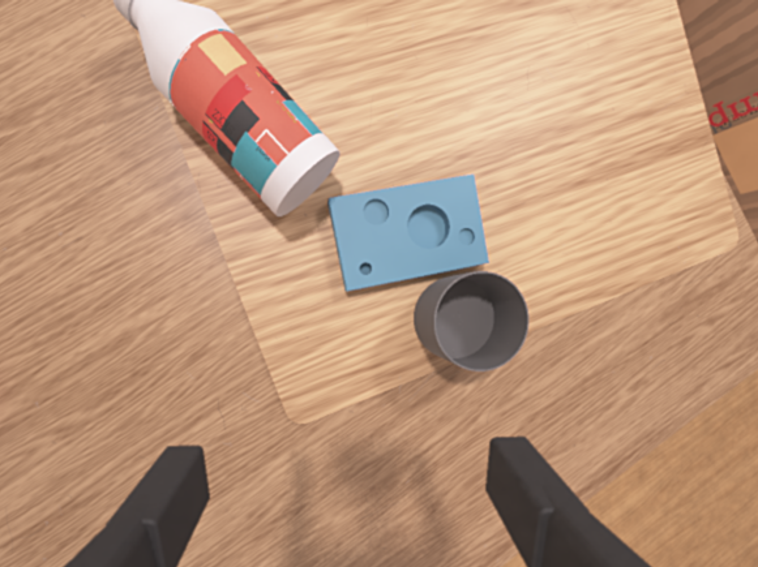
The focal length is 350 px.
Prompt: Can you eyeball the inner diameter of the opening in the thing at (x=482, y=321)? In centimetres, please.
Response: 7 cm.

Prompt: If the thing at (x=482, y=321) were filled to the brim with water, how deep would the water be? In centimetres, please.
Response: 4 cm.

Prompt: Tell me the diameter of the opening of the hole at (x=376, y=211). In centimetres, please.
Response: 2 cm.

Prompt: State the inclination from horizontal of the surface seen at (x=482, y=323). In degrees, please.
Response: 0°.

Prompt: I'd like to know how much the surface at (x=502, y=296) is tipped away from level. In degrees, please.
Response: 89°.

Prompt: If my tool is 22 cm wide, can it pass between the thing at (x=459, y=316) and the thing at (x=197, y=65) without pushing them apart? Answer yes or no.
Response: No.

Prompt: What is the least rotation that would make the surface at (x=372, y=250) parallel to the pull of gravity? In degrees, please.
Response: 90°.

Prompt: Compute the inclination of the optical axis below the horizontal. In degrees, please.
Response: 77°.

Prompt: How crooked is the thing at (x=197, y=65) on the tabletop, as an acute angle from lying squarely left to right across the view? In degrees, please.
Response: 46°.

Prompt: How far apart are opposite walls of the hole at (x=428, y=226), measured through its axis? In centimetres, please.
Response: 4 cm.

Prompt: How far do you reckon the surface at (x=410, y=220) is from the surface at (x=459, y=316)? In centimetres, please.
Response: 9 cm.

